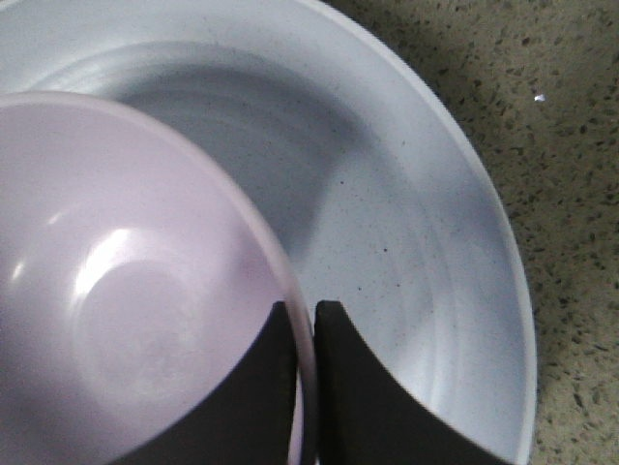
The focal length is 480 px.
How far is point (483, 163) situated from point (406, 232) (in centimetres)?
3.4

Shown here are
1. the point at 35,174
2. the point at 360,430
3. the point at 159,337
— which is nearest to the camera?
the point at 360,430

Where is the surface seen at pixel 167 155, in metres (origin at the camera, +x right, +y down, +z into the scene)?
(-0.036, -0.015, 0.119)

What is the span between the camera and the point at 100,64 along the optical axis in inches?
6.30

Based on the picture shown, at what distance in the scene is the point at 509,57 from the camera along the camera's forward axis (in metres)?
0.151

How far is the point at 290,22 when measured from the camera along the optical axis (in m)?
0.140

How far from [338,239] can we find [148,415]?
77 millimetres

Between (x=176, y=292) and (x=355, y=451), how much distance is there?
0.289 feet

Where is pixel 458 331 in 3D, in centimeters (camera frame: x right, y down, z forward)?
(4.0, 3.2, 13.3)

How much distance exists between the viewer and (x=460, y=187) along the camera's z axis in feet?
0.430

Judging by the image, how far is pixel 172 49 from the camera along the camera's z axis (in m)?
0.156

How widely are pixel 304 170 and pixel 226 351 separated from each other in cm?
6.0

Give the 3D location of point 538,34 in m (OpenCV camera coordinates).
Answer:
(0.070, -0.057, 0.150)

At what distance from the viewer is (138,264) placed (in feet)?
0.470

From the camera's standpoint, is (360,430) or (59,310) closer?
(360,430)

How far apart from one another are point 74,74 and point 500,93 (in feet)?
0.458

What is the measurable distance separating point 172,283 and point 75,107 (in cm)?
5.8

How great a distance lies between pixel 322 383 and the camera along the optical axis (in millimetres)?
93

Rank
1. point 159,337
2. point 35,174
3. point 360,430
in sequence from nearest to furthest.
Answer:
point 360,430 < point 35,174 < point 159,337

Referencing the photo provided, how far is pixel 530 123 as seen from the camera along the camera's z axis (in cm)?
14.9

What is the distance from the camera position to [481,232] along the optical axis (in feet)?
0.422

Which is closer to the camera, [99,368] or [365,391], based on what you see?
[365,391]
